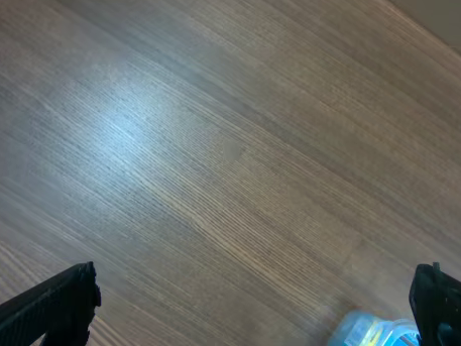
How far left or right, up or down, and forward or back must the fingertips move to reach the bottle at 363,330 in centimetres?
Roughly 11.4 cm to the right, 23.8 cm down and 16.3 cm forward.
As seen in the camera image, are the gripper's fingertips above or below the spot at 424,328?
In the camera image, the gripper's fingertips are above the spot at 424,328.
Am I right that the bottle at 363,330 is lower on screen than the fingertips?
Yes.
